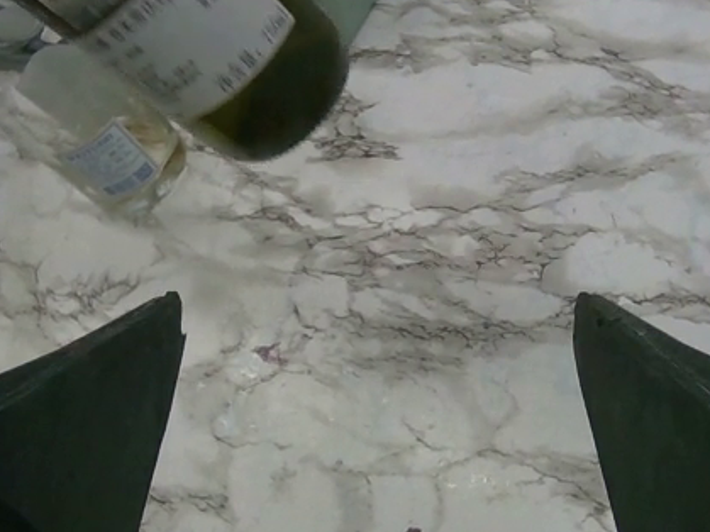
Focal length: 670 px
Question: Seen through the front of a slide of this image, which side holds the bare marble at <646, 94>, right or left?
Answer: right

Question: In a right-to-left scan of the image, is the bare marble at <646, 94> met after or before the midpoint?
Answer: before

